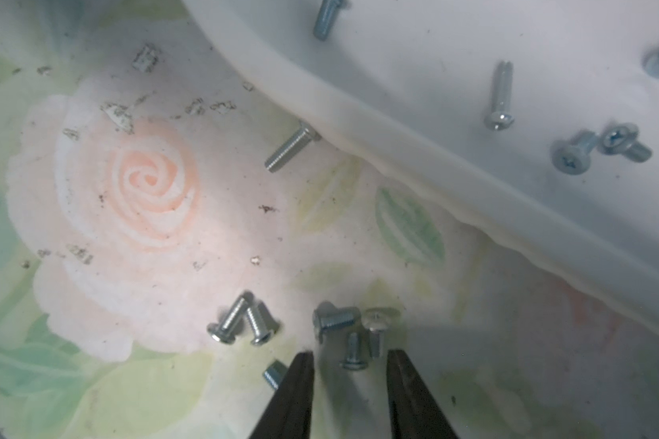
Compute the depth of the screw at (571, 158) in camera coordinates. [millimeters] Somewhere near 104 millimeters.
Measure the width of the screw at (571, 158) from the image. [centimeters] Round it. Roughly 1 centimeter.
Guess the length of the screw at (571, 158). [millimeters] My estimate is 19 millimeters.
